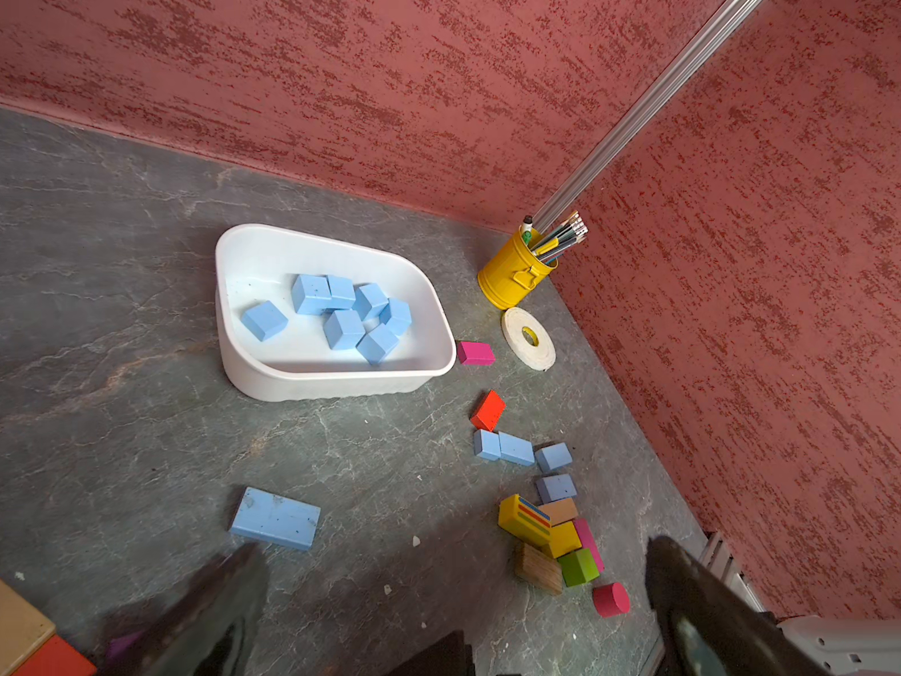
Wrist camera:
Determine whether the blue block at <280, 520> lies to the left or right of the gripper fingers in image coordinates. Left
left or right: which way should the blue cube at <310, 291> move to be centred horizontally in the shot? Right
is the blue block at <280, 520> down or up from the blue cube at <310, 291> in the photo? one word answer Down
